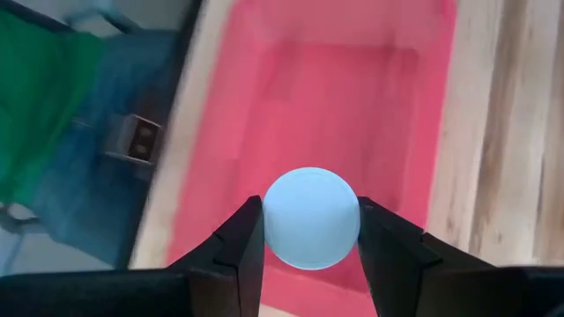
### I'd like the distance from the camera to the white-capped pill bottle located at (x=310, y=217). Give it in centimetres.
9.9 cm

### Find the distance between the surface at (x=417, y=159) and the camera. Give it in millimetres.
257 mm

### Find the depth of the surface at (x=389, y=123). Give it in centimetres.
26.8 cm

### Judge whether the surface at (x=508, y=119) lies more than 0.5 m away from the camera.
No

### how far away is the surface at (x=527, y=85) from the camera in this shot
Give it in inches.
9.7 in

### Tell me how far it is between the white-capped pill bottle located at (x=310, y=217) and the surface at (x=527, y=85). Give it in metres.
0.263 m

